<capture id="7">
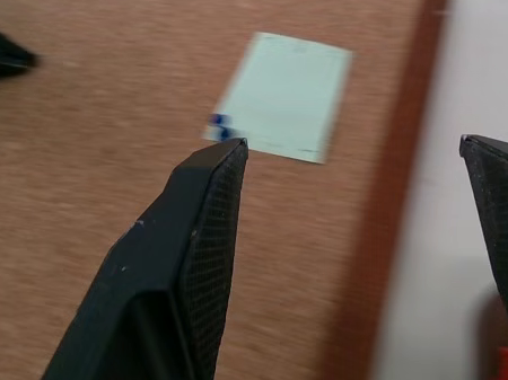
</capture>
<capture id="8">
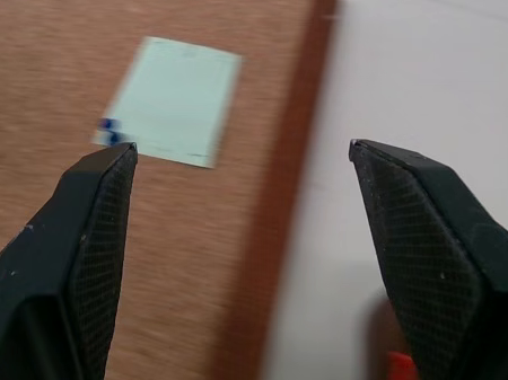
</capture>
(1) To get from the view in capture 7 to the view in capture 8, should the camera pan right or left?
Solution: right
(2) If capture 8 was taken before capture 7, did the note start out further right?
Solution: no
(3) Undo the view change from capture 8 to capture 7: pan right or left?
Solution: right
